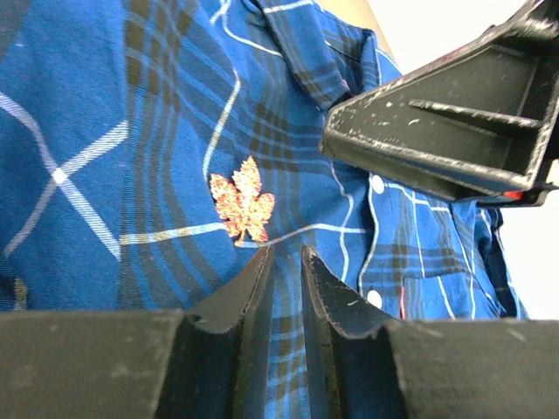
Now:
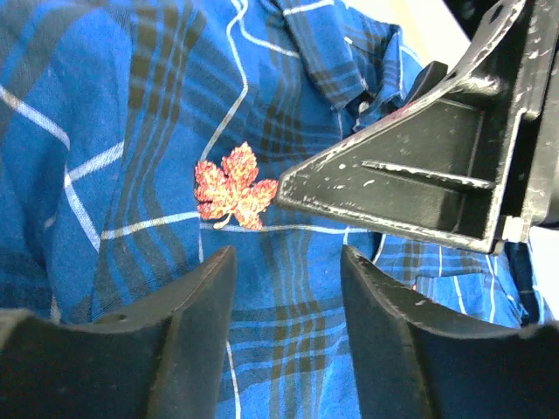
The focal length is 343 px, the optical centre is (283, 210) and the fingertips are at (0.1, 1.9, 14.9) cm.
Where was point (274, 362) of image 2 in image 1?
[279, 380]
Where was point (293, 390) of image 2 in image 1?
[298, 408]
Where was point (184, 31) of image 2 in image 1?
[176, 11]
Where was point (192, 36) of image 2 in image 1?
[184, 18]
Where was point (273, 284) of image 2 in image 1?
[277, 292]
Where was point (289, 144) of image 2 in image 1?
[278, 145]
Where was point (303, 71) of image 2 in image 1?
[287, 70]
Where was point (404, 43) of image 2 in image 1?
[379, 46]
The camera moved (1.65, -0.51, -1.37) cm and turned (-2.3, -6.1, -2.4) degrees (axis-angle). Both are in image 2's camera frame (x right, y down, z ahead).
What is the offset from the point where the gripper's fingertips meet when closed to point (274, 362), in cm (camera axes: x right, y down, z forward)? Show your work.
In image 1: (279, 380)
Lens distortion: small
Without the rotation = (279, 380) rotated by (2.3, 6.1, 2.4) degrees = (309, 364)
Shift in x = 309 - 274 = 35 px
Pixels from centre = 309 - 283 = 26 px
Depth = (focal length · move right - pixels from centre · move ahead) / shift = (343 · 1.65 - 26 · (-1.37)) / 35 = (565.95 - (-35.62)) / 35 = 601.57 / 35 = 17.2 cm
Right of the camera = (x - centre x) · depth / focal length = (274 - 283) · 17.2 / 343 = -0.5 cm
Down from the camera = (y - centre y) · depth / focal length = (362 - 210) · 17.2 / 343 = 7.6 cm
From the fingertips = (right, down, depth) - fingertips = (-0.5, 7.6, 17.2) - (0.1, 1.9, 14.9) = (-0.6, 5.7, 2.3) cm
Between the fingers? no
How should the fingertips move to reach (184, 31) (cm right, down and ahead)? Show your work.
In image 1: (176, 11)
Lens distortion: small
Without the rotation = (176, 11) rotated by (2.3, 6.1, 2.4) degrees = (221, -6)
Shift in x = 221 - 184 = 37 px
Pixels from centre = 221 - 283 = -62 px
Depth = (focal length · move right - pixels from centre · move ahead) / shift = (343 · 1.65 - (-62) · (-1.37)) / 37 = (565.95 - 84.94) / 37 = 481.01 / 37 = 13.0 cm
Right of the camera = (x - centre x) · depth / focal length = (184 - 283) · 13.0 / 343 = -3.8 cm
Down from the camera = (y - centre y) · depth / focal length = (31 - 210) · 13.0 / 343 = -6.8 cm
From the fingertips = (right, down, depth) - fingertips = (-3.8, -6.8, 13.0) - (0.1, 1.9, 14.9) = (-3.9, -8.7, -1.9) cm
Between the fingers? no
